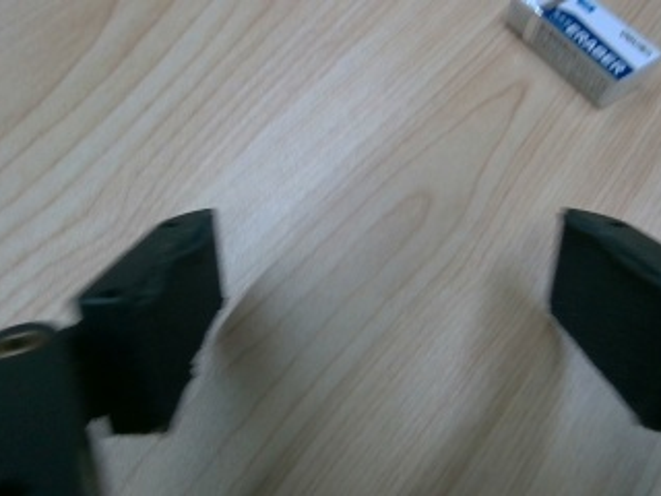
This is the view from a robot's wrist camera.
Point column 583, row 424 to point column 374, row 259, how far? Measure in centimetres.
~6.0 centimetres
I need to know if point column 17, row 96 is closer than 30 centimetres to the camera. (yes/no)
yes
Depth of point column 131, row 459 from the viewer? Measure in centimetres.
~10.0 centimetres
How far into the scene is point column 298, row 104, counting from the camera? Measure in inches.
~5.3 inches
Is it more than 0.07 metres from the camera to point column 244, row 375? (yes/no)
yes
